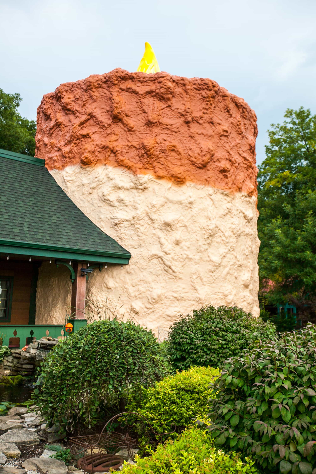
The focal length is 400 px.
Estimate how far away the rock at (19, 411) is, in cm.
698.4
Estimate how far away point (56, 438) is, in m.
5.70
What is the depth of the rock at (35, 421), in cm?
637.1
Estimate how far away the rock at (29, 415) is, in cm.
678.5
